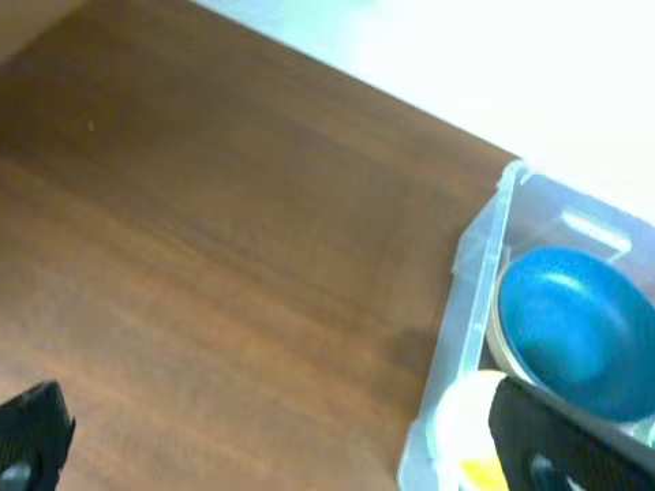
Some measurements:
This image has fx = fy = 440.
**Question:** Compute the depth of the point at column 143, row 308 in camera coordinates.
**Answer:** 46.5 centimeters

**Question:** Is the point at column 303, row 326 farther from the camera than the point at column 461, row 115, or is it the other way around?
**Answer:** the point at column 461, row 115

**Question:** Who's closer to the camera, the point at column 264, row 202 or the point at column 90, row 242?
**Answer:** the point at column 90, row 242

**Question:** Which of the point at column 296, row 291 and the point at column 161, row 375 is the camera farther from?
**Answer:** the point at column 296, row 291

